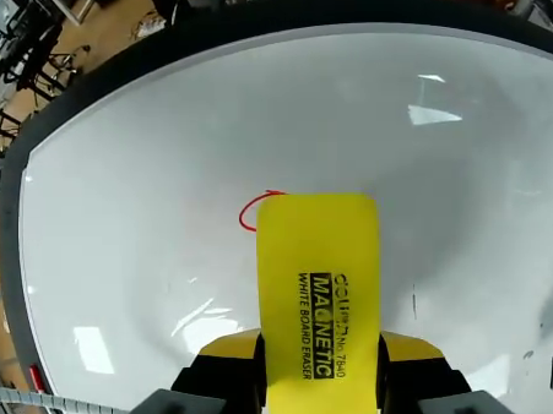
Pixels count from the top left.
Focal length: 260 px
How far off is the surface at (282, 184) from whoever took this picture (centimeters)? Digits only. 17.2
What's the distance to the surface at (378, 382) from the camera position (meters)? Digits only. 0.075
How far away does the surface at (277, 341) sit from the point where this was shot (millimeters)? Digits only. 87
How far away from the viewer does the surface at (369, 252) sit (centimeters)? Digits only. 8.9
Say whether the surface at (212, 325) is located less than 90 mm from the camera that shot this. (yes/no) No
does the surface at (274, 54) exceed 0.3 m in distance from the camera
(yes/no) No
